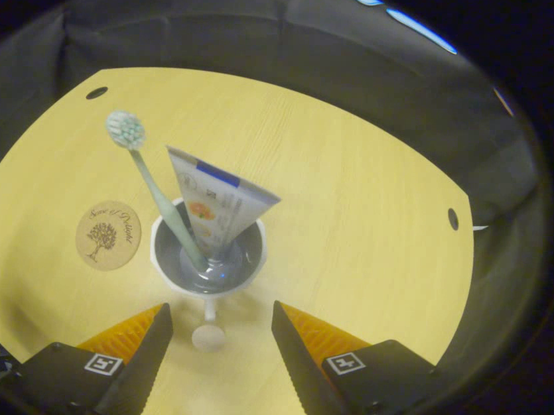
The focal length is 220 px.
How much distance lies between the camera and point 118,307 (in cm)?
14.2

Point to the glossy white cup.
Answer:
(207,253)

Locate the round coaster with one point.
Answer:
(108, 235)

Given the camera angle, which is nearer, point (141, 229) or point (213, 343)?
point (213, 343)

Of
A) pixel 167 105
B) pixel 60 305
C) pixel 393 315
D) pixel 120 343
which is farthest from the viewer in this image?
pixel 167 105

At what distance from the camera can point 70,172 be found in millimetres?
184

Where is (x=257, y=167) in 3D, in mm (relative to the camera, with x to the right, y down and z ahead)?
(-22, -54, 250)

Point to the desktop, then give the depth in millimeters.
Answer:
(330, 201), 254 millimeters

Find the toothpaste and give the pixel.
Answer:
(217, 204)

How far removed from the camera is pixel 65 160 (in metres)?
0.188

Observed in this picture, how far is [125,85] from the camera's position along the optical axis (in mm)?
284

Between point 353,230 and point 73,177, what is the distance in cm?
36.9

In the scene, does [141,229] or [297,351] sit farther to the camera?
[141,229]

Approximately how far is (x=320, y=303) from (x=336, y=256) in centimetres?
5.9

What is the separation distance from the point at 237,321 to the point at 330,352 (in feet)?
0.388

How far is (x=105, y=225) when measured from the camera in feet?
0.563

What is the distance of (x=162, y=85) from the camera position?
0.296 meters

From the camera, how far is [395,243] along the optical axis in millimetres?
255

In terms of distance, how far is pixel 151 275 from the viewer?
16.8cm

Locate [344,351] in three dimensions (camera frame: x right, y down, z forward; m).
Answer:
(0.039, 0.077, 0.078)

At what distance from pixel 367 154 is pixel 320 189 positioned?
13.4 cm
